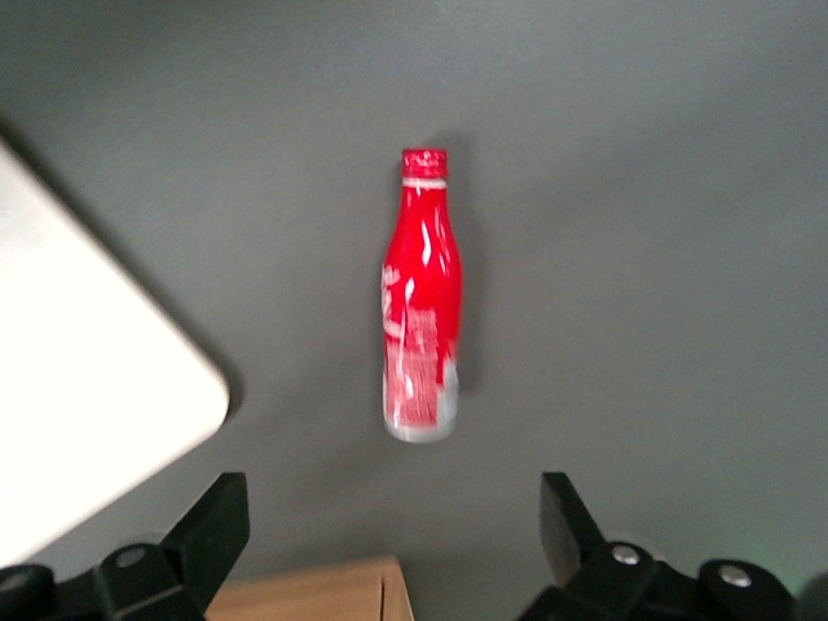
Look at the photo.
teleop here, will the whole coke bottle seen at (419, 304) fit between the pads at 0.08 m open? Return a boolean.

true

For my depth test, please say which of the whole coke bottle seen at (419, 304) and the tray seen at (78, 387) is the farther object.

the tray

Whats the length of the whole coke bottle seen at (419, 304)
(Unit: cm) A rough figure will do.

19 cm

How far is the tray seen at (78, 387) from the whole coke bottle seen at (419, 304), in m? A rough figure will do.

0.26 m

